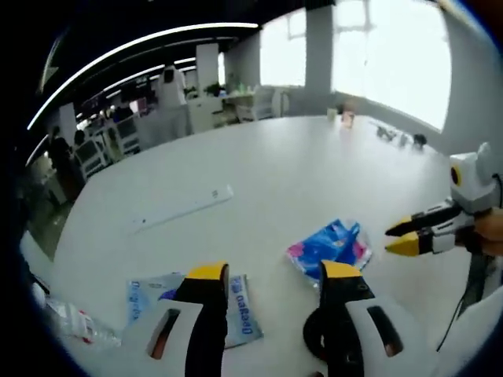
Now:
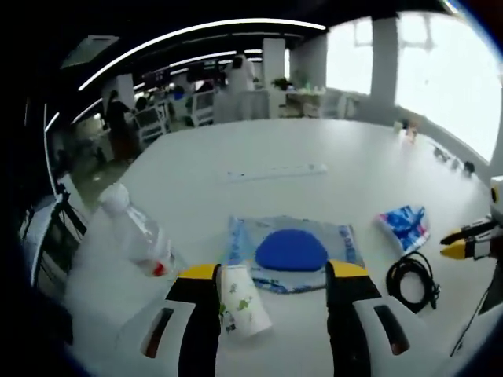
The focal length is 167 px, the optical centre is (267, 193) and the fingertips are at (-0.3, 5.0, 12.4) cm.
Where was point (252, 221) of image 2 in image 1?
[146, 282]
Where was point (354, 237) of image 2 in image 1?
[248, 293]
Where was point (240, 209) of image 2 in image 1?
[138, 268]
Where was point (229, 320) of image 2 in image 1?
out of view
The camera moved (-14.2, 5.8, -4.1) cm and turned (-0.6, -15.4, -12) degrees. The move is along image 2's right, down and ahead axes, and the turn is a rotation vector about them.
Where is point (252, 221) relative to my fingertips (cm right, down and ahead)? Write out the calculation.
In image 1: (146, 282)
Lens distortion: too large to triangulate
Depth ≈ 28.6 cm
Right of the camera = (x − centre x) × depth ÷ focal length = (252 − 267) × 28.6 ÷ 167 = -2.6 cm
Down from the camera = (y − centre y) × depth ÷ focal length = (221 − 193) × 28.6 ÷ 167 = 4.8 cm
From the fingertips = (right, down, depth) − fingertips = (-2.6, 4.8, 28.6) − (-0.3, 5.0, 12.4) = (-2.3, -0.2, 16.2) cm
If I closed now, would that point be between the fingertips? no
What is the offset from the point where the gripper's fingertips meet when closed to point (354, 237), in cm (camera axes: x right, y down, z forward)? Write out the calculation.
In image 1: (248, 293)
Lens distortion: too large to triangulate
Depth ≈ 24.6 cm
Right of the camera ≈ 14.4 cm
Down from the camera ≈ 7.3 cm
From the fingertips = (right, down, depth) − fingertips = (14.4, 7.3, 24.6) − (-0.3, 5.0, 12.4) = (14.7, 2.3, 12.2) cm
If I closed now, would that point be between the fingertips? no
